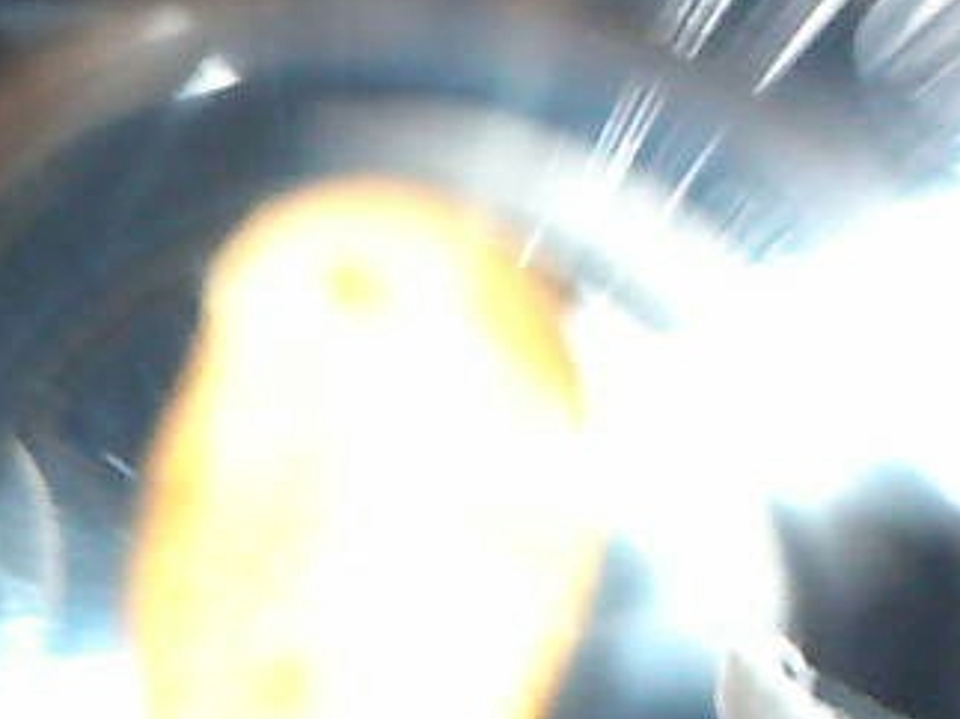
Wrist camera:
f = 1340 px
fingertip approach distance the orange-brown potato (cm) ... 2.2
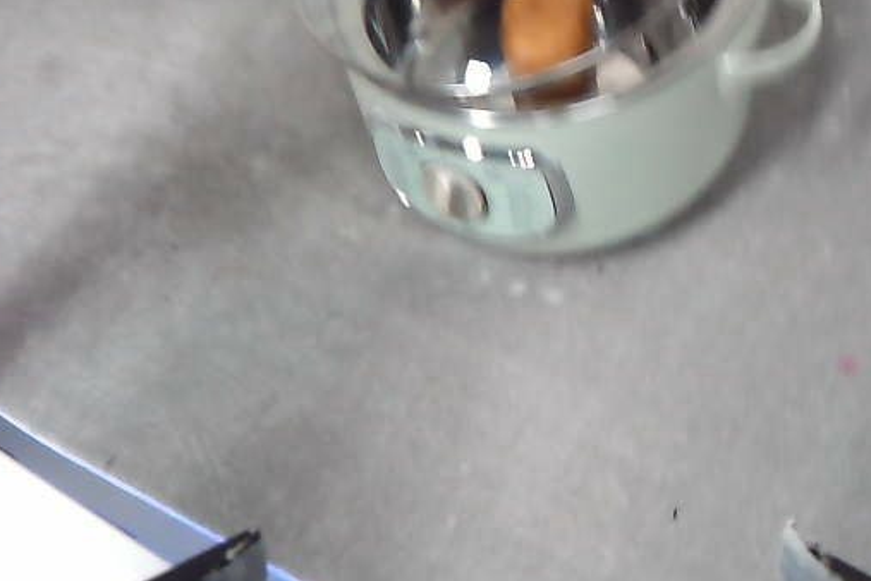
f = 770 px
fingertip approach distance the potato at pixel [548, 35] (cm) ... 37.4
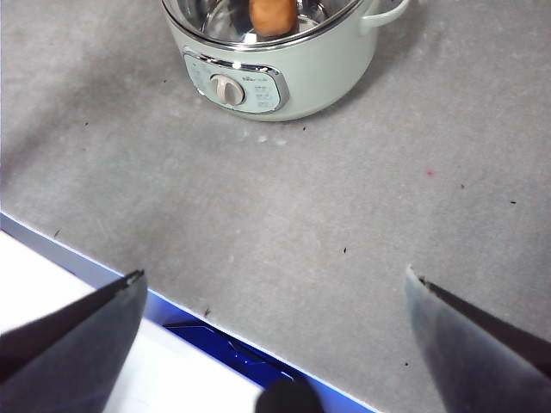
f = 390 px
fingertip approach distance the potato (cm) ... 37.3
